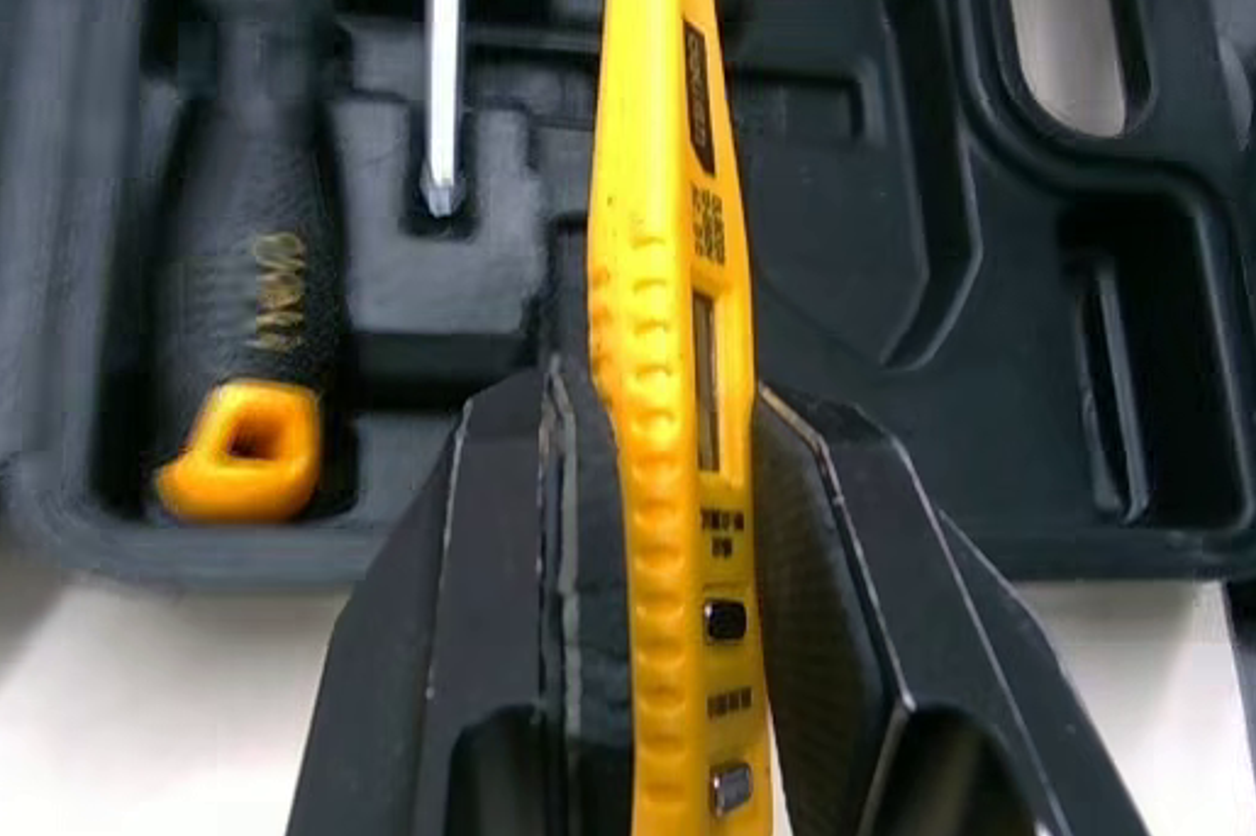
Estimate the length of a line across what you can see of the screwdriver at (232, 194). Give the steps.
True span ≈ 2.0 cm
Opposite edges: (173, 192), (334, 198)
Apparent span = sqrt((334 - 173)^2 + (198 - 192)^2) = 161 px
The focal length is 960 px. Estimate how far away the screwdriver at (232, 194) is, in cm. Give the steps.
Distance = focal length * true span / apparent span = 960 * 2.0 / 161 = 11.9 cm
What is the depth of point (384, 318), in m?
0.126
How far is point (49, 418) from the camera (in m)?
0.112
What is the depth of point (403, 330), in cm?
12.6
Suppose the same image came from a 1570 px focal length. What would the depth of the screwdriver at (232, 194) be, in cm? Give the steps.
Distance = focal length * true span / apparent span = 1570 * 2.0 / 161 = 19.5 cm
